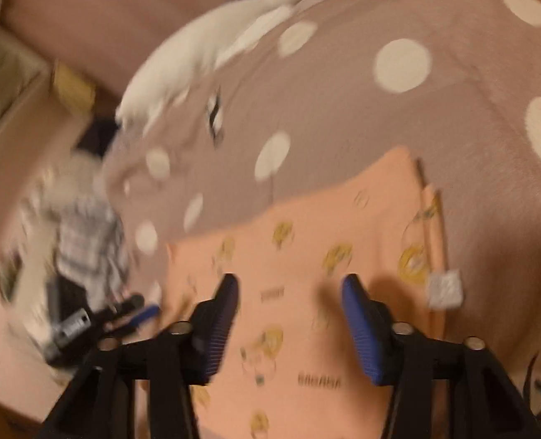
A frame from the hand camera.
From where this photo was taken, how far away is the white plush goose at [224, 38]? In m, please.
around 0.478m
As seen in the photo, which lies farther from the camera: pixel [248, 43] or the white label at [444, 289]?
pixel [248, 43]
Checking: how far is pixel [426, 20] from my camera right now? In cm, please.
around 17.1cm
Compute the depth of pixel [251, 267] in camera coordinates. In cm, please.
around 25.1cm
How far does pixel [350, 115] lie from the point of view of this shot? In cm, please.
around 24.4cm
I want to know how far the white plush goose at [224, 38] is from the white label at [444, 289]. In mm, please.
around 618mm
